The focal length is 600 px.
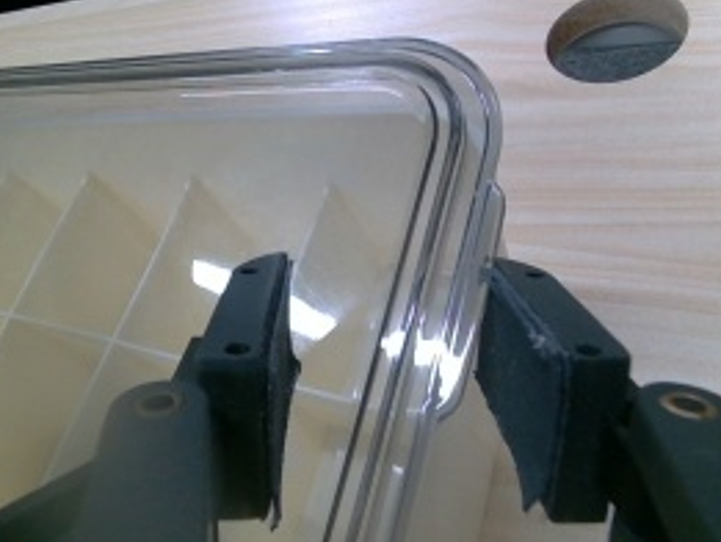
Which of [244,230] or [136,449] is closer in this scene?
[136,449]

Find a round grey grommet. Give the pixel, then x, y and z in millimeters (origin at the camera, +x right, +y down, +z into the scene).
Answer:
(617,31), at (104, -97, 247)

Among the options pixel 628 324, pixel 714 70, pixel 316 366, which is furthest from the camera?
pixel 714 70

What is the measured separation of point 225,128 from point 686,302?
14.8 cm

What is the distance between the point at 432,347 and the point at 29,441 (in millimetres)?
149

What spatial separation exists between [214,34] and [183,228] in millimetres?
193

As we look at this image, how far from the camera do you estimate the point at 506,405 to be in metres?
0.092

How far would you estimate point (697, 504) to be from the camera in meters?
0.059

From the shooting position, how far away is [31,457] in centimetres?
18.1

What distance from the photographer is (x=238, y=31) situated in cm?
33.3

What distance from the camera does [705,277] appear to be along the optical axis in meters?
0.179

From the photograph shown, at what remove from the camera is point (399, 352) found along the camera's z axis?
96 millimetres

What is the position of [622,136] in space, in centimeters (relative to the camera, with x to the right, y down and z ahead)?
(9.0, -4.6, 21.1)

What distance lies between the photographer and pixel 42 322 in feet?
0.653

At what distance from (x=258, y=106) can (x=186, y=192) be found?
4.2 cm

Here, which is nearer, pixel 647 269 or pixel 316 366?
pixel 316 366

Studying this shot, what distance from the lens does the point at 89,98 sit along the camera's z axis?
206 millimetres

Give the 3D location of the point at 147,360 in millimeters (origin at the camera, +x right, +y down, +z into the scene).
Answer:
(-64, 27, 179)
